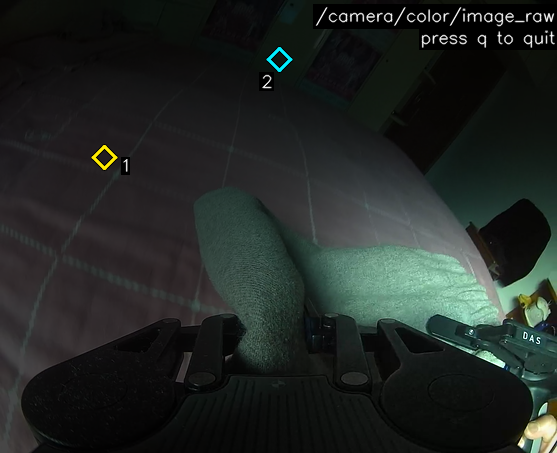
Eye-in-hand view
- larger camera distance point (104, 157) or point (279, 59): point (279, 59)
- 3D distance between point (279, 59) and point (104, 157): 4.9 feet
